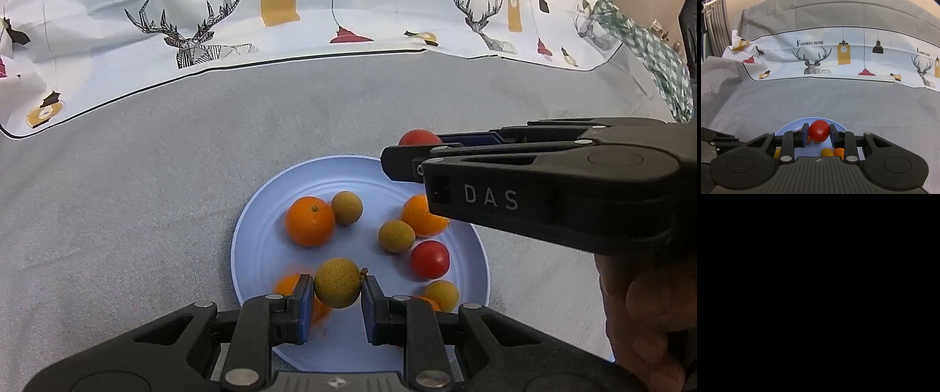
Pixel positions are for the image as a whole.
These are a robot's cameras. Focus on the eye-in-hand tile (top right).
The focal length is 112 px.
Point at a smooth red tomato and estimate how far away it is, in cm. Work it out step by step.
Location: (819, 131)
Edges: (819, 119), (819, 143)
Apparent span = 143 - 119 = 24 px
True span ≈ 3.1 cm
Distance from the camera = focal length × true span / apparent span = 112 × 3.1 / 24 = 14.5 cm
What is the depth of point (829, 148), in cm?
22.2
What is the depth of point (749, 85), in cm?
44.1
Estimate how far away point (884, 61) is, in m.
0.463
